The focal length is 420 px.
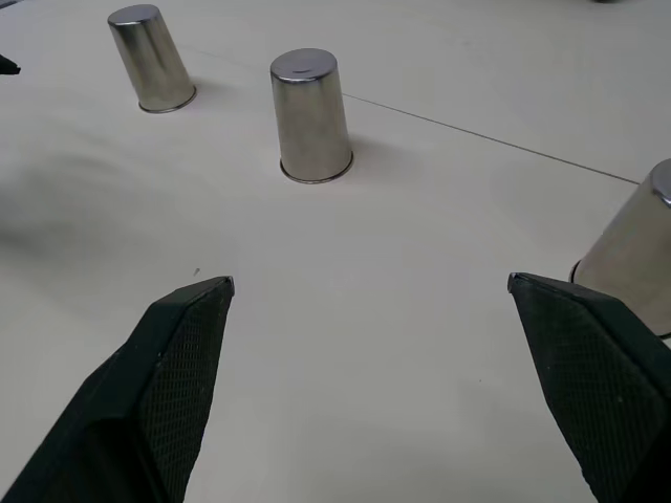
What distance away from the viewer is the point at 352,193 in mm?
309

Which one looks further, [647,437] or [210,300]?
[210,300]

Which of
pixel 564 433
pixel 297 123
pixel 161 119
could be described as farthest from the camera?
pixel 161 119

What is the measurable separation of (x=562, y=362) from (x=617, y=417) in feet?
0.051

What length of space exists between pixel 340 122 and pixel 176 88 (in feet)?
0.645

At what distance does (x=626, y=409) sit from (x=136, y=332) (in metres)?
0.079

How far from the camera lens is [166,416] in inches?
2.51

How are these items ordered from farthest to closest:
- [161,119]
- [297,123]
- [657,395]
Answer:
[161,119]
[297,123]
[657,395]

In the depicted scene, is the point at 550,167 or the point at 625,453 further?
the point at 550,167

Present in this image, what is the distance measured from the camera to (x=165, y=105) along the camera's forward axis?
1.326 ft

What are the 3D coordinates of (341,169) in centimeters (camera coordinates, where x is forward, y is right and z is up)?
(32.2, 0.9, 6.4)

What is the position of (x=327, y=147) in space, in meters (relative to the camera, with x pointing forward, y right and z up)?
(0.308, -0.002, 0.077)

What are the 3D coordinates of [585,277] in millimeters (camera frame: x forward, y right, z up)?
(205, 128, -13)

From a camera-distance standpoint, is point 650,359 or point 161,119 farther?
point 161,119

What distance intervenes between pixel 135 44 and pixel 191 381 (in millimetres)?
387

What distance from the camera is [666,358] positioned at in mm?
62

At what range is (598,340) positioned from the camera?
0.227 feet

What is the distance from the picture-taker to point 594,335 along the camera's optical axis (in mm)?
70

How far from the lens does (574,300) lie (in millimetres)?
77

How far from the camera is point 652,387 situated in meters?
0.058

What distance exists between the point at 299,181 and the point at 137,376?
271mm

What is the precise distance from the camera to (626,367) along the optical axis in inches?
2.47
